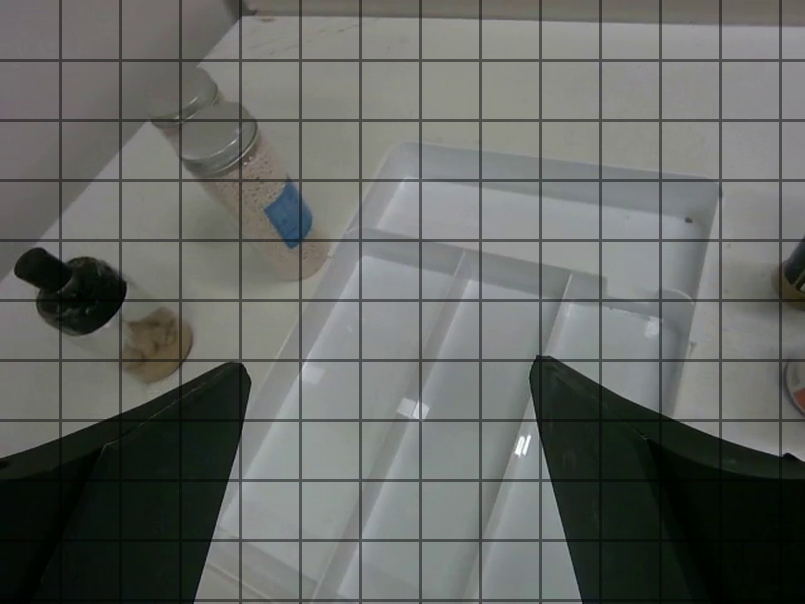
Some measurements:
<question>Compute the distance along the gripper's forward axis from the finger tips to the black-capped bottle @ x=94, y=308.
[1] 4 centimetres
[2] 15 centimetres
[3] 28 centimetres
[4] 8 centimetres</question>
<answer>2</answer>
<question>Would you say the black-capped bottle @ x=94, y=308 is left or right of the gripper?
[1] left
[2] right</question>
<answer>1</answer>
